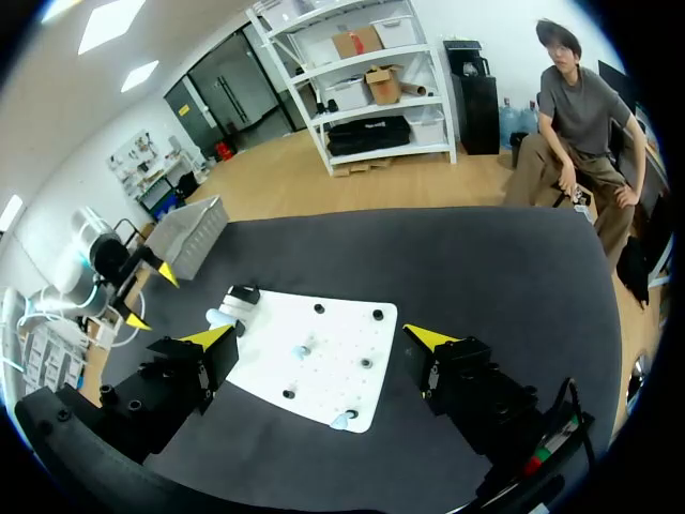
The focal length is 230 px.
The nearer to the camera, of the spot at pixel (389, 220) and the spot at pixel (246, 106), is the spot at pixel (389, 220).
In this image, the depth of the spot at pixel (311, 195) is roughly 1.99 m.
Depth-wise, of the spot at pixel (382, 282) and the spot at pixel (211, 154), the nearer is the spot at pixel (382, 282).
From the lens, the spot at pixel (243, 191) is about 2.69 m away.
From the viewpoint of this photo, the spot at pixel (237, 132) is 3.61 m away.
